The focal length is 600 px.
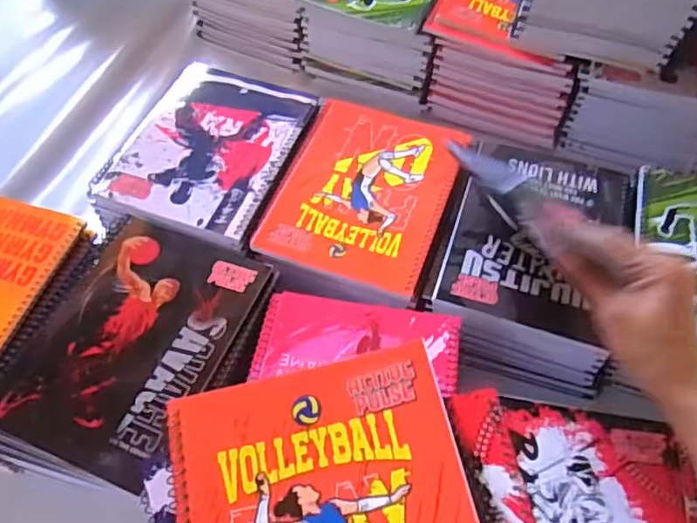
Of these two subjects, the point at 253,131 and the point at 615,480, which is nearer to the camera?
the point at 615,480

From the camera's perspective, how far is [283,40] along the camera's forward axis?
2.448 ft

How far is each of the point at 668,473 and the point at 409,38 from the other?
19.18 inches

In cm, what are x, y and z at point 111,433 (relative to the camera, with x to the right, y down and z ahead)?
(-17.0, 12.3, 44.1)

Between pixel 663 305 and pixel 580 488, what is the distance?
5.92 inches

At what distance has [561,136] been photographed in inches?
27.03

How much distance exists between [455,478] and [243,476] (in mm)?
111

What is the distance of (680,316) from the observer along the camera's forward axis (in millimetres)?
350

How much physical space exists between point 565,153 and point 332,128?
11.21 inches

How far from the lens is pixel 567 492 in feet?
1.380

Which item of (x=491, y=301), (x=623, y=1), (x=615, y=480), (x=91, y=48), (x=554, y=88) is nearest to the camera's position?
(x=615, y=480)

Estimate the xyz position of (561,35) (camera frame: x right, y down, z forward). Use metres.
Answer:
(0.220, -0.234, 0.612)

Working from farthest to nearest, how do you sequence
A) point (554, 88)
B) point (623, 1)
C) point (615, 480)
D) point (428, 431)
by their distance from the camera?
point (554, 88), point (623, 1), point (615, 480), point (428, 431)

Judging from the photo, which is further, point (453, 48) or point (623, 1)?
point (453, 48)

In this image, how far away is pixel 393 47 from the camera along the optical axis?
0.674 metres

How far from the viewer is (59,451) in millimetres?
436

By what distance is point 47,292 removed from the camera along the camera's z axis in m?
0.499

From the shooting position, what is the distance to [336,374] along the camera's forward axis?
34.6 centimetres

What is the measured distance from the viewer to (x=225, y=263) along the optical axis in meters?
0.516

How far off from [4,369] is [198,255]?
16.6cm

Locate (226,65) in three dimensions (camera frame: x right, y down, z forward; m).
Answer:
(-0.160, -0.258, 0.789)

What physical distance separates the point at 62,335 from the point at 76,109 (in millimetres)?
363

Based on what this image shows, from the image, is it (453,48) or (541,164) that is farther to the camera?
(453,48)
